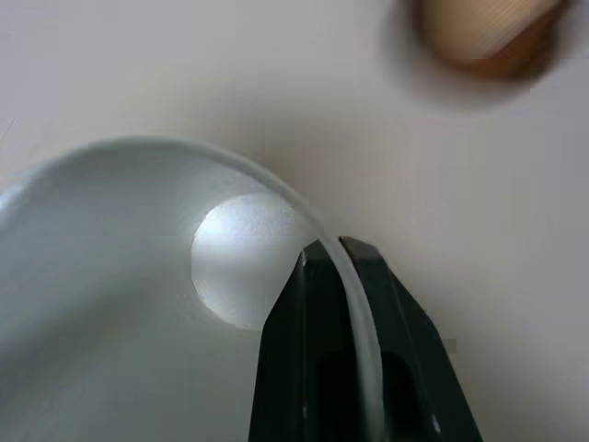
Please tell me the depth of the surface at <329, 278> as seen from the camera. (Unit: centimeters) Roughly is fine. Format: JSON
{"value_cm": 7}
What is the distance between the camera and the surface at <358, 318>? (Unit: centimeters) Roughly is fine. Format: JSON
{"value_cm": 6}
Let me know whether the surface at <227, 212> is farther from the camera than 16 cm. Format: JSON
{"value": false}
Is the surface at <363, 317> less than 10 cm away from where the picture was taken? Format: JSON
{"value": true}
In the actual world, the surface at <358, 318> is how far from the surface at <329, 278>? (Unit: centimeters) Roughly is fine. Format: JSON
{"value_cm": 1}
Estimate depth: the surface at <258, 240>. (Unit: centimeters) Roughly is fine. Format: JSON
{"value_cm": 12}
